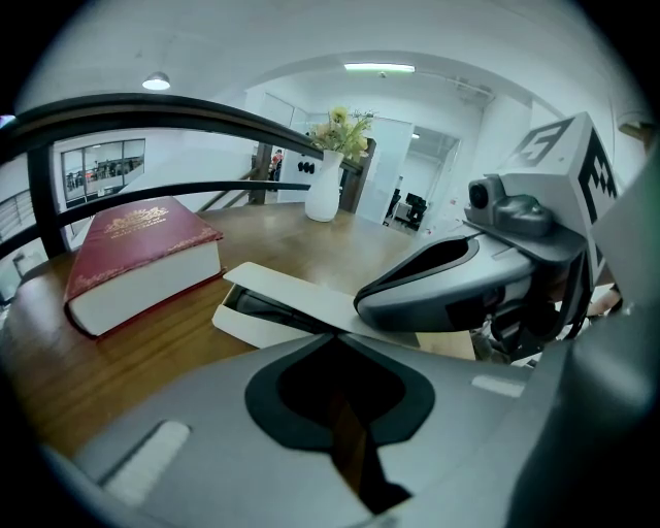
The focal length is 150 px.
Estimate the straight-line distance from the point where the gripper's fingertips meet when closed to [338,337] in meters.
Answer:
0.006

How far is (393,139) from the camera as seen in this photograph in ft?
7.79

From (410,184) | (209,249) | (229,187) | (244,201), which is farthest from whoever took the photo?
(410,184)

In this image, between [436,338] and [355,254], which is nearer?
[436,338]

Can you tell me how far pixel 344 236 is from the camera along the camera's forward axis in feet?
1.27

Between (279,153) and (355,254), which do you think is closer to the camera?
(355,254)

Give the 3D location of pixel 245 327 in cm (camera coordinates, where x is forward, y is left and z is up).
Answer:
(11.2, 7.0, -5.4)

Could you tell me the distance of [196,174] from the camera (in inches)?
49.18

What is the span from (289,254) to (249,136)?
1.465 feet

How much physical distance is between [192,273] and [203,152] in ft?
6.70

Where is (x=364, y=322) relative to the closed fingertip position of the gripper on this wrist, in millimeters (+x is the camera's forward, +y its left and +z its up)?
(8, -19, 4)

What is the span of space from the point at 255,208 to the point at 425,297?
0.48 metres

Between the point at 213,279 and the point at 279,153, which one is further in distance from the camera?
the point at 279,153

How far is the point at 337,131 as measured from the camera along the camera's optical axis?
0.33 metres

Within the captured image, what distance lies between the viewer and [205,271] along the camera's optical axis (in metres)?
0.15

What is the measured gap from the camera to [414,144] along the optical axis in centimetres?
307.8

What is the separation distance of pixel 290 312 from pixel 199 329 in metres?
0.08

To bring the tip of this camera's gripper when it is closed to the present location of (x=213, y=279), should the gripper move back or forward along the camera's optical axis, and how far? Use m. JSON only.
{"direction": "forward", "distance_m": 0.047}

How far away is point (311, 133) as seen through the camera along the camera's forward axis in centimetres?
35.7

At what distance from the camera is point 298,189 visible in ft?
2.37

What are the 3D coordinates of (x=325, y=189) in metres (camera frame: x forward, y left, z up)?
(0.413, 0.017, 0.203)

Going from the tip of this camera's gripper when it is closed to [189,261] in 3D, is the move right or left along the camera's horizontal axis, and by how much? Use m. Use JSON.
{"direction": "left", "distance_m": 0.151}

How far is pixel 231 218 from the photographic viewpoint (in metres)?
0.32

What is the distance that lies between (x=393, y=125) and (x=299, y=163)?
7.416ft

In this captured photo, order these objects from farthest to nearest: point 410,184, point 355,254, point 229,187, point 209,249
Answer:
point 410,184 → point 229,187 → point 355,254 → point 209,249

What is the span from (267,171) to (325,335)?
2320mm

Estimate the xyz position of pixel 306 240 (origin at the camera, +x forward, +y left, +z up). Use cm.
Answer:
(31.3, 5.0, 4.2)
